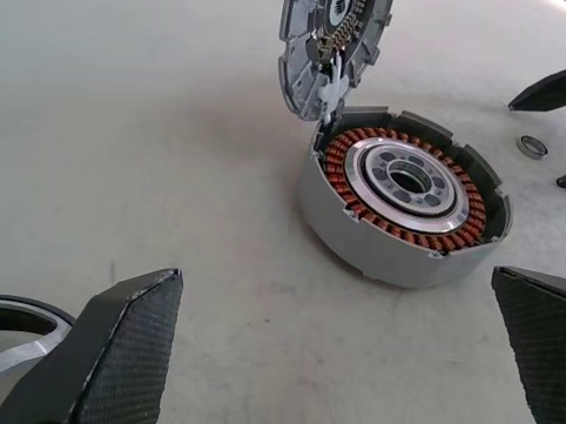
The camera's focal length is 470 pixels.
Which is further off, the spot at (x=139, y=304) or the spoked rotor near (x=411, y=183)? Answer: The spoked rotor near (x=411, y=183).
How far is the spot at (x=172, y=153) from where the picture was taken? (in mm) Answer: 218 millimetres.
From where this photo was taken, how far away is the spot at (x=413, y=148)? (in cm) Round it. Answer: 23 centimetres.
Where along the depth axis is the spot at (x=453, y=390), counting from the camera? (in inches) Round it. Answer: 7 inches.
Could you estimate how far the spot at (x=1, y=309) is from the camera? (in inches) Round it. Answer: 5 inches.
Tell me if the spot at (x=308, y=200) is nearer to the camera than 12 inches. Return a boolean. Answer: True
